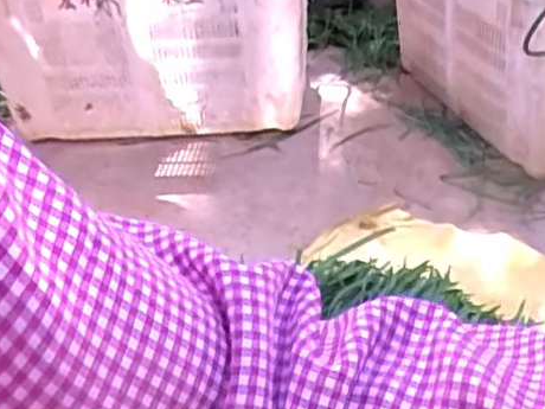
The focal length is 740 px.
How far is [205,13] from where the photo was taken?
1343 millimetres

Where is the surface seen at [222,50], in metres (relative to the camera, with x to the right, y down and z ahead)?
(-0.095, -0.290, 1.398)

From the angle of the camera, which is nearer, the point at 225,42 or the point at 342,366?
the point at 342,366

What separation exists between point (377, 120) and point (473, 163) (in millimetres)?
230

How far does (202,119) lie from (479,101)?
22.18 inches

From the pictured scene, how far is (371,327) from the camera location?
0.931ft

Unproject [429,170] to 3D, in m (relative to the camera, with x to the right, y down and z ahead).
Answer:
(0.319, -0.070, 1.496)

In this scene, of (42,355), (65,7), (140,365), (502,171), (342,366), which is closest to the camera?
(42,355)

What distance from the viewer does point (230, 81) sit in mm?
1446

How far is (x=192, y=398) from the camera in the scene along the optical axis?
0.818 ft

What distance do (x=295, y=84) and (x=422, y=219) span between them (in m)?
0.377

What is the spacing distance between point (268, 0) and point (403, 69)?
588mm

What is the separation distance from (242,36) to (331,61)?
1.830 feet

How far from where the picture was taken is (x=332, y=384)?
0.259m

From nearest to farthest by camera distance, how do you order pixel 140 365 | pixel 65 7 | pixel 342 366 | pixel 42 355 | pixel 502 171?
1. pixel 42 355
2. pixel 140 365
3. pixel 342 366
4. pixel 65 7
5. pixel 502 171

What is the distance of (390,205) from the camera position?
1.346 metres

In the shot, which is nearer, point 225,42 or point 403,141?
point 225,42

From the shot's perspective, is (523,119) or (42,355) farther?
(523,119)

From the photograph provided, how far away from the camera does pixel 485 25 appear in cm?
133.7

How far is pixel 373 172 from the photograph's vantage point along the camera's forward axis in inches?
55.77

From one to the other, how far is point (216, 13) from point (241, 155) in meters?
0.312

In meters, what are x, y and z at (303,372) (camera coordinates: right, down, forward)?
(0.011, 0.058, 0.261)

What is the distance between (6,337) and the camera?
0.204 m
